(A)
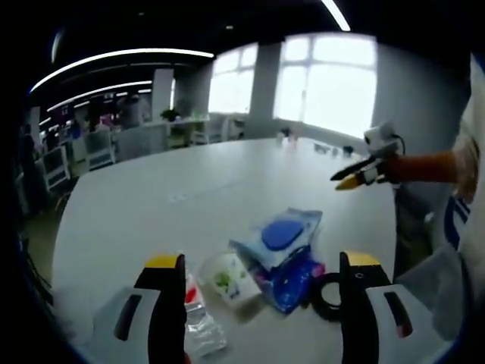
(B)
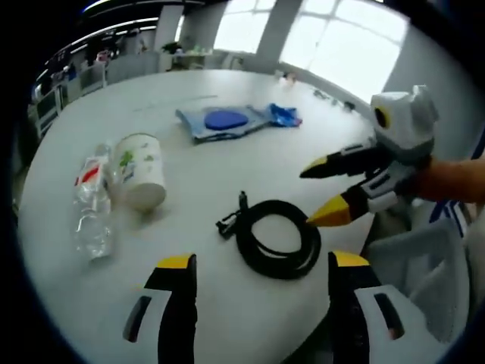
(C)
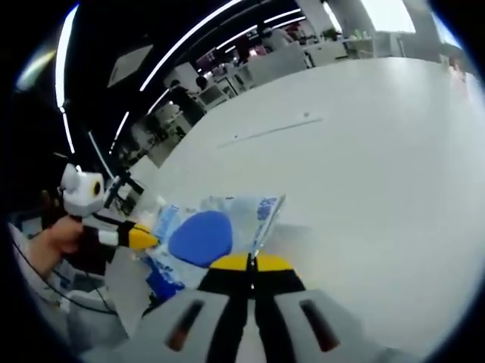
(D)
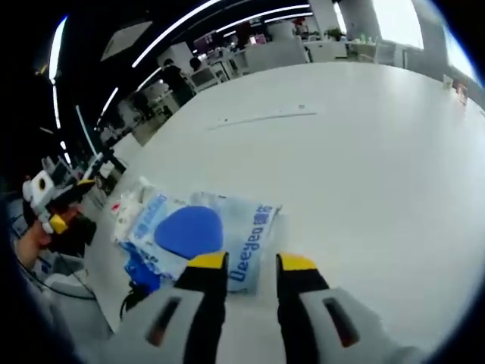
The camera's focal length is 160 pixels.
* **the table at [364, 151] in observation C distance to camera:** 18.5cm
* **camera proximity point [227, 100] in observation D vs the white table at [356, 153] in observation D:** The white table at [356, 153] in observation D
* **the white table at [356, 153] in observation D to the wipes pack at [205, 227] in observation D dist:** 22.7cm
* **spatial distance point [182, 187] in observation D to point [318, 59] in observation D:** 289.4cm
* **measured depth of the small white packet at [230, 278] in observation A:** 19.4cm
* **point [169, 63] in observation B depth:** 345.9cm
